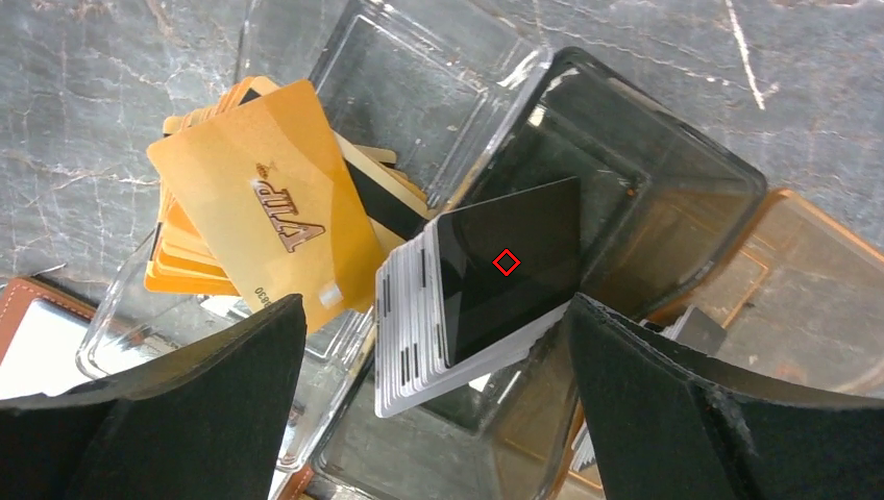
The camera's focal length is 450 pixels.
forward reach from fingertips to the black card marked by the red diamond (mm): 19
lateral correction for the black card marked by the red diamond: right
